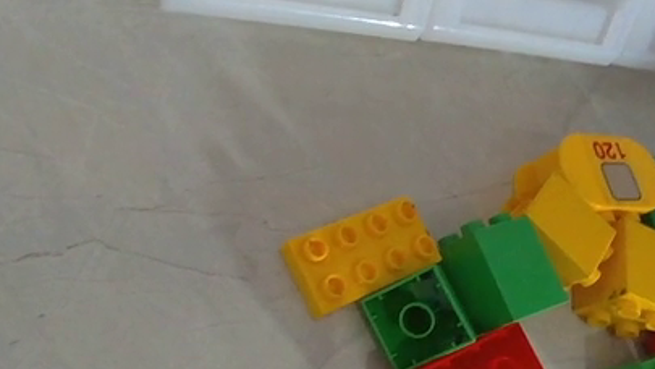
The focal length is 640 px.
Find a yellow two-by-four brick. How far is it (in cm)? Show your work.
Position in the image: (350, 258)
Edge pixels: (345, 219), (378, 288)
Size in the image = √((378 - 345)² + (288 - 219)²) = 76 px
Real size ≈ 3.0 cm
Distance = focal length × real size / size in the image = 640 × 3.0 / 76 = 25.3 cm
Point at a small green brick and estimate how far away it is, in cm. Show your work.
Position in the image: (418, 322)
Edge pixels: (377, 340), (455, 301)
Size in the image = √((455 - 377)² + (340 - 301)²) = 87 px
Real size ≈ 3.3 cm
Distance = focal length × real size / size in the image = 640 × 3.3 / 87 = 24.3 cm
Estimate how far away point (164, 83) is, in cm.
26.6
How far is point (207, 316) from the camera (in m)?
0.233
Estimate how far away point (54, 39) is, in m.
0.257
